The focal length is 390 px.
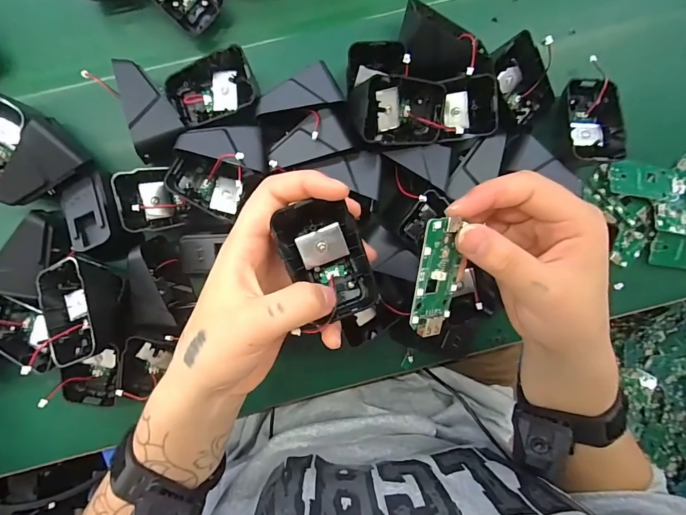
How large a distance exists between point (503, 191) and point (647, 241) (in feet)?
0.81

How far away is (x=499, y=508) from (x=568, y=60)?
35.2 cm

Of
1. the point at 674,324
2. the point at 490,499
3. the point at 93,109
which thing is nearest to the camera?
the point at 490,499

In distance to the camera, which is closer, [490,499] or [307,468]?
[490,499]

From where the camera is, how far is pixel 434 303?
0.704ft

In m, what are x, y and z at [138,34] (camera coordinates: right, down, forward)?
(-0.177, -0.193, 0.335)

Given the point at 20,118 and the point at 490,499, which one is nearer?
the point at 490,499

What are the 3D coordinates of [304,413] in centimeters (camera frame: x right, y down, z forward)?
(-4.2, 16.5, 41.4)

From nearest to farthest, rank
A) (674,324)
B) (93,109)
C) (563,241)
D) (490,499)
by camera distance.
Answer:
(563,241), (490,499), (93,109), (674,324)

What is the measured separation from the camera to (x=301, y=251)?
0.757 ft

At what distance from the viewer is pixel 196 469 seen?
0.25 m

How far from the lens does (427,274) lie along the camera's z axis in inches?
8.00

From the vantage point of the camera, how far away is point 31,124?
29.4cm

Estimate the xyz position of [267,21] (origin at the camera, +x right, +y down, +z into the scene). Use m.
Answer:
(-0.065, -0.200, 0.333)

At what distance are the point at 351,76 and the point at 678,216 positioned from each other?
300 millimetres

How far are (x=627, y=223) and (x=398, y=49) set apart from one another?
251mm

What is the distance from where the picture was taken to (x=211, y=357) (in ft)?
0.64

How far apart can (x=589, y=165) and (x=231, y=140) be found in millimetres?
300

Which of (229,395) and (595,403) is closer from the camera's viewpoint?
(229,395)

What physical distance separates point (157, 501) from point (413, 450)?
0.671 feet

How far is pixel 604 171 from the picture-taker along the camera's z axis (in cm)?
34.7

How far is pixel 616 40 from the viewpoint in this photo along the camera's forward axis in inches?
13.98

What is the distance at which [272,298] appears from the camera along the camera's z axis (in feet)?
0.64
